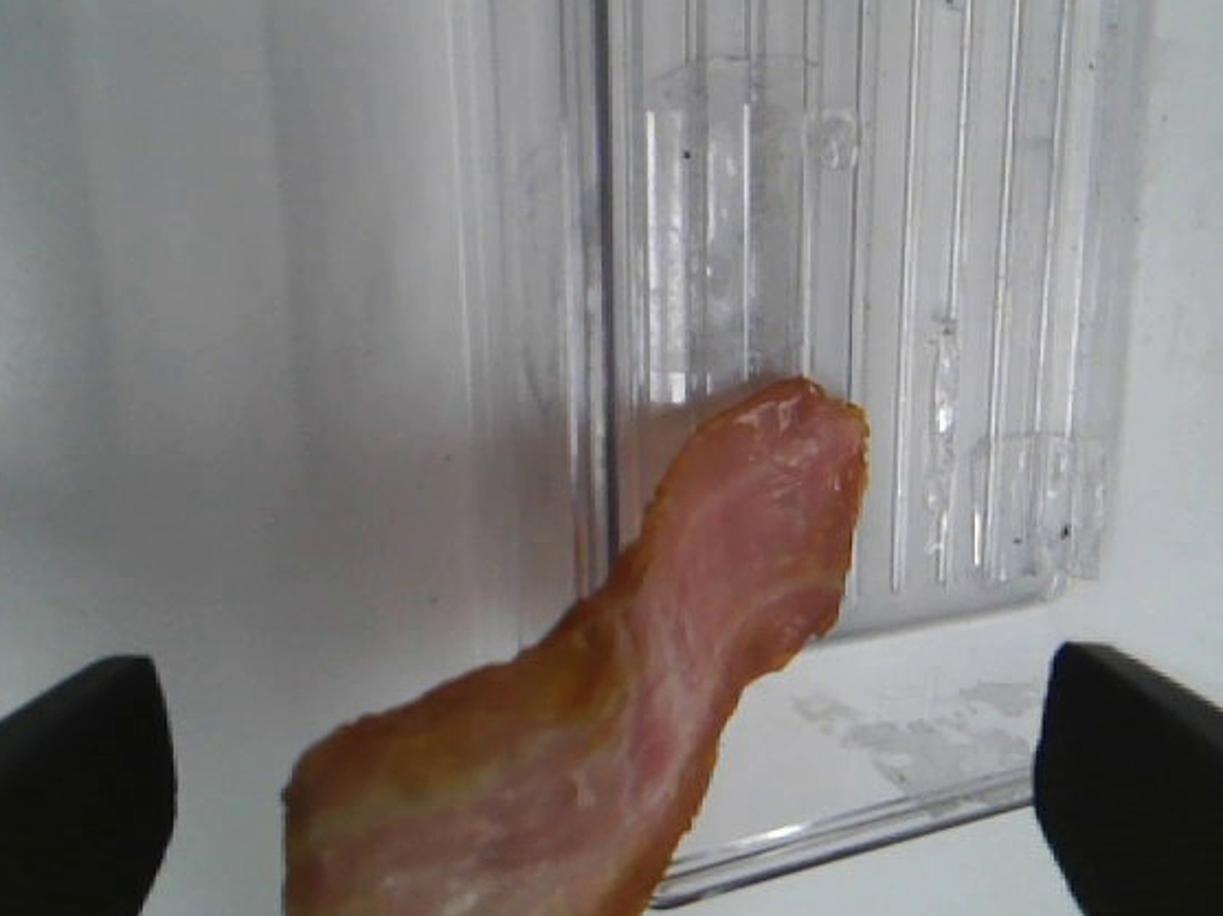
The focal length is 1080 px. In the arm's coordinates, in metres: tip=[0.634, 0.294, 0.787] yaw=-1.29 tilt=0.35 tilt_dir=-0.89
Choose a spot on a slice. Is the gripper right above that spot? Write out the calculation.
Slice: pixel (484, 831)
Spot straight below the gripper: (602, 726)
Offset right in the image ~ -0.014 m
Offset up in the image ~ -0.006 m
Image right, in the arm's axes = (cos(yaw), sin(yaw)) = (cos(-1.29), sin(-1.29)) = (0.277, -0.961)
Image up, in the arm's axes = (-sin(yaw), cos(yaw)) = (0.961, 0.277)
Move = offset right * image right + offset up * image up = -0.014 * (0.277, -0.961) + (-0.006) * (0.961, 0.277) = (-0.010, 0.012) m
Target = tip + move = (0.634, 0.294) + (-0.010, 0.012) = (0.624, 0.306) m
Distance to move = sqrt((-0.010)**2 + 0.012**2) = 0.016 m
Lined up (within 0.02 m)? 0.016 < 0.02, so yes
